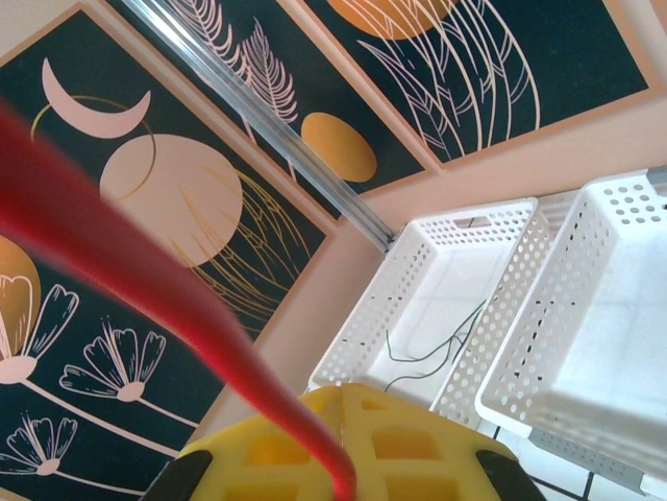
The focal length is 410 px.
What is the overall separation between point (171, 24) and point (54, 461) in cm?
76.7

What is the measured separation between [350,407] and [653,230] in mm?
511

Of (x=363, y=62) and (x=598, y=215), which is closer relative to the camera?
(x=598, y=215)

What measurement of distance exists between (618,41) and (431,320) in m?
0.412

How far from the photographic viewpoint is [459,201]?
0.765 metres

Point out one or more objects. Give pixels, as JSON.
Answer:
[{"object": "red cable", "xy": [157, 276]}]

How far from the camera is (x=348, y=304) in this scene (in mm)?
927

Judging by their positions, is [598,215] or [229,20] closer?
[598,215]

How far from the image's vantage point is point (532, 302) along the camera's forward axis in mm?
417

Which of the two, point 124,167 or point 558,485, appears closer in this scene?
point 558,485

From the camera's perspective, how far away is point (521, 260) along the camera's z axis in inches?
19.26

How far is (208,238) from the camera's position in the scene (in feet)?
2.582

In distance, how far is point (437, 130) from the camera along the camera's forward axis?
2.148ft

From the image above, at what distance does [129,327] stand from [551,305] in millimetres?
643

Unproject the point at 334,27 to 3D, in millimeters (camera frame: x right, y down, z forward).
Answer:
(1, -333, 600)

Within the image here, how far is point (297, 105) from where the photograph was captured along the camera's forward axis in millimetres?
787

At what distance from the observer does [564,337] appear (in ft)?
1.432

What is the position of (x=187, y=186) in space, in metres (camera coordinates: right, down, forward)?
(-0.276, -0.129, 0.775)
